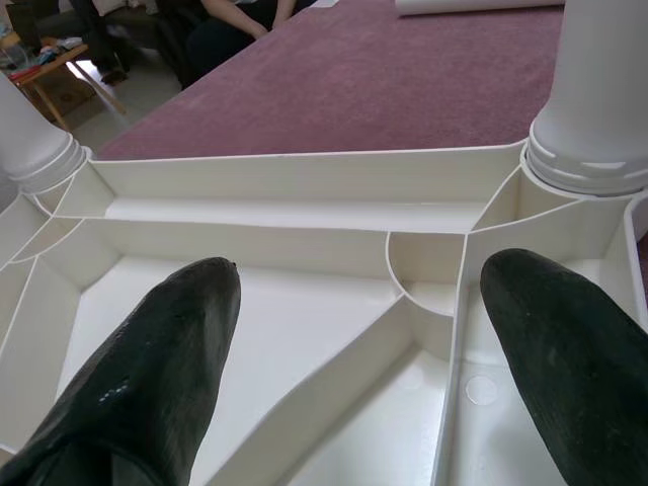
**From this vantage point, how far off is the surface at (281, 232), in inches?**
7.8 in

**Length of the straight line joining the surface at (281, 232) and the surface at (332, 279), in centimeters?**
3.4 cm

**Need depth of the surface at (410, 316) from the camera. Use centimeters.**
15.7 cm

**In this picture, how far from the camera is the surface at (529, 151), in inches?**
6.8 in

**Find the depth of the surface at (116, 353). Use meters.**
0.060 m

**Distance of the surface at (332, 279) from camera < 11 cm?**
no

